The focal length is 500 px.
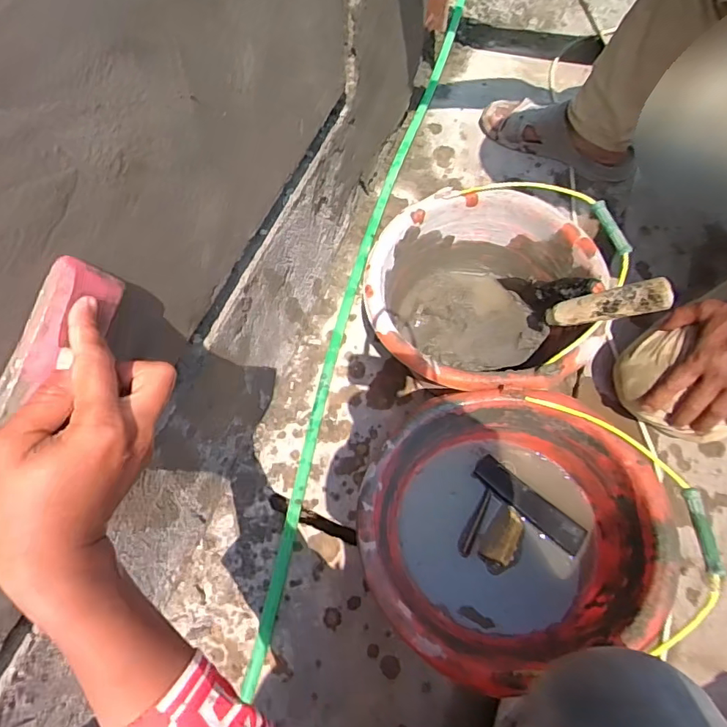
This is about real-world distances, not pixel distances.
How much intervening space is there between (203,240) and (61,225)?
0.499ft

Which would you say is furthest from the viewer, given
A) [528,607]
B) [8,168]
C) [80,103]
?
[528,607]

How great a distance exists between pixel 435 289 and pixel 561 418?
294 millimetres

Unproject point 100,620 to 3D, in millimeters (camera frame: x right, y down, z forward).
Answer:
(-144, 141, 274)

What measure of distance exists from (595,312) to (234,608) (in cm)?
57.9

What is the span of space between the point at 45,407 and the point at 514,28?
128.3 centimetres

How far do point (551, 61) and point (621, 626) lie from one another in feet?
3.659

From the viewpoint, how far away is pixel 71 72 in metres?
0.257

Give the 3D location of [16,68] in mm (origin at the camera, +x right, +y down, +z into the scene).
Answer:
(-159, -135, 229)

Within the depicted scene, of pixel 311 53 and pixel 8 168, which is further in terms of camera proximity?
pixel 311 53

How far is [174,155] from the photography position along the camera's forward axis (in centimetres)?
35.4

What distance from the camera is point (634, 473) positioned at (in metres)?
0.508

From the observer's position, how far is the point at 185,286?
426mm

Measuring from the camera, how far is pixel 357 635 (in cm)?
63.9

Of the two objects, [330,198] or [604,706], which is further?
[330,198]

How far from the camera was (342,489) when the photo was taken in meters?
0.709

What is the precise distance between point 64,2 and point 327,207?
0.502 m

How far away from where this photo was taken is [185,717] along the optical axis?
0.296 m

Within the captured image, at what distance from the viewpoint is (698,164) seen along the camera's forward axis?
2.689 feet

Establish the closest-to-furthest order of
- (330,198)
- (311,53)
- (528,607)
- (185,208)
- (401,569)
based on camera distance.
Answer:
(185,208) < (311,53) < (401,569) < (528,607) < (330,198)

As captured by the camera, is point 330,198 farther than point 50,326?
Yes

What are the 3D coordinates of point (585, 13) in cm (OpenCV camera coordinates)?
(50.0, -79.0, 112.9)

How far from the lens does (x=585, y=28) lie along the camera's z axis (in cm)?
111.5
